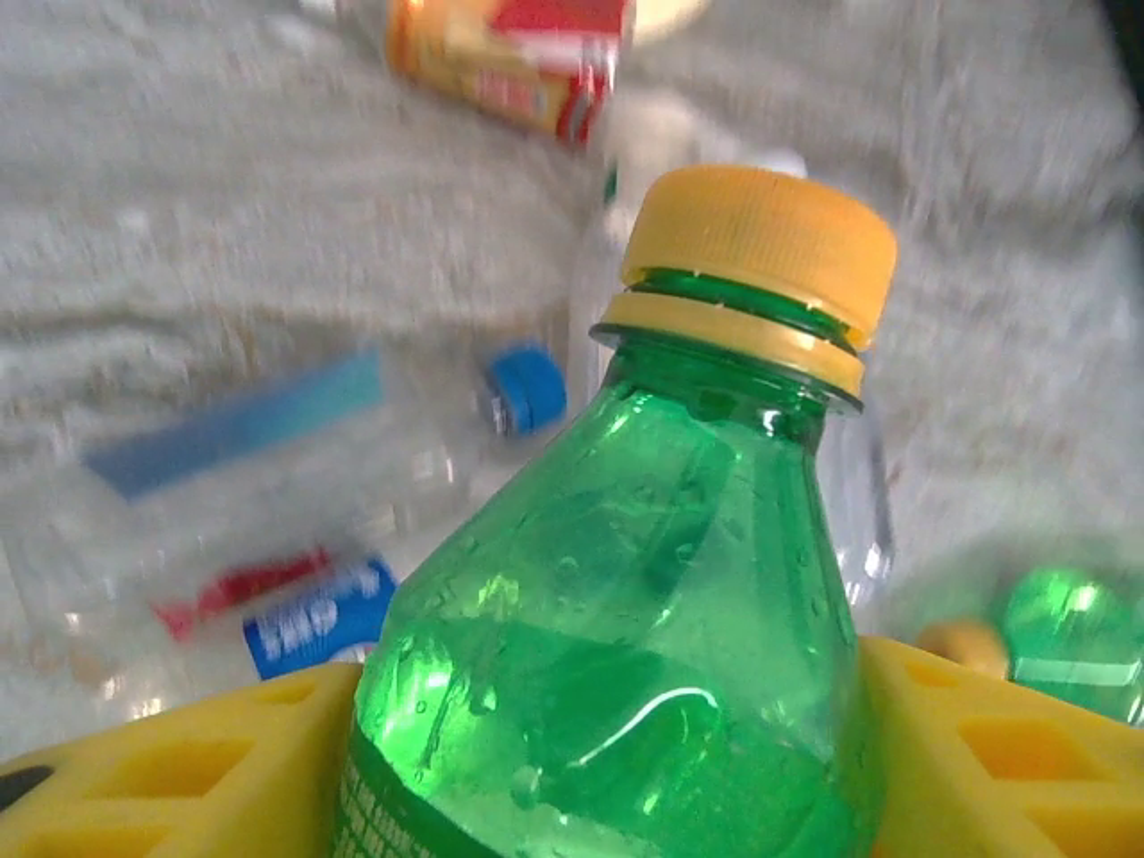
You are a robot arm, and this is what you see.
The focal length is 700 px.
Query: If pixel size alone were used to judge real size, would that method underestimate or overestimate the blue cap at <526, 376> relative to the bottle at <614, 671>?
Result: Underestimate
Query: Does `assert z(the bottle at <614, 671>) >= z(the blue cap at <526, 376>)` pass, with z the distance along the camera's optical axis?
Result: No
